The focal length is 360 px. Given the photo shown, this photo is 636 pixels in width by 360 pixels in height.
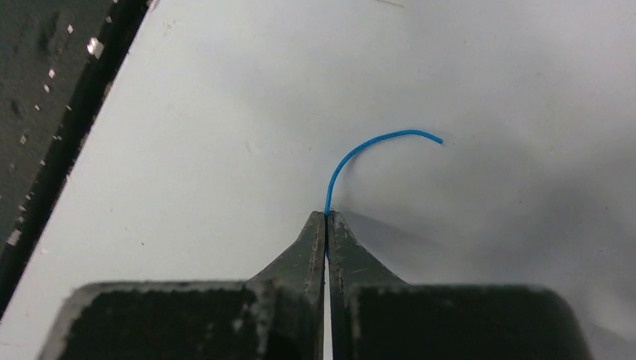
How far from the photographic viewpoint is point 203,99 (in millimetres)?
131

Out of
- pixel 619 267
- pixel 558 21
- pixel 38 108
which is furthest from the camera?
pixel 619 267

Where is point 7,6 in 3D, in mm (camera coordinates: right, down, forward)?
(-93, -52, 109)

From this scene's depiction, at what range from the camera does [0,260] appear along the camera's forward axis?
13.6cm

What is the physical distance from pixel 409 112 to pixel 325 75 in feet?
0.125

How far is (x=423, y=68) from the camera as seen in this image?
0.460 feet

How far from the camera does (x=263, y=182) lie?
0.478ft

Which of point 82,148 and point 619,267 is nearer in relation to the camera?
point 82,148

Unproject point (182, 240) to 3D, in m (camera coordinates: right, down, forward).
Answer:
(-0.056, 0.025, 0.148)

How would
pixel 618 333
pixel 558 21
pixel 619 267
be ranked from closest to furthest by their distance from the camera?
pixel 558 21 → pixel 619 267 → pixel 618 333

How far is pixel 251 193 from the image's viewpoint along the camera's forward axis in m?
0.147

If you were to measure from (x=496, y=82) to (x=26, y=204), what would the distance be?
18.8 cm

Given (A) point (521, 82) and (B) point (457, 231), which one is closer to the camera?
(A) point (521, 82)

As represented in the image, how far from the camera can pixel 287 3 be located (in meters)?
0.125

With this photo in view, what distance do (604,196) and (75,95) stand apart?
0.790 feet

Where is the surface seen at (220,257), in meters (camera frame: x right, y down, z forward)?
(-0.042, 0.033, 0.154)

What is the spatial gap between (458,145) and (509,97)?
0.030 meters

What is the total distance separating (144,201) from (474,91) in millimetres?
141

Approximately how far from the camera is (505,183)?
0.166 metres

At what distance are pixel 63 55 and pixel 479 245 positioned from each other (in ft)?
0.618

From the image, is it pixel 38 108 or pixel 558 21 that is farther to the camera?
pixel 558 21

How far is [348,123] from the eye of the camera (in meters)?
0.143

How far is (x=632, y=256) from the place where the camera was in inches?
7.82
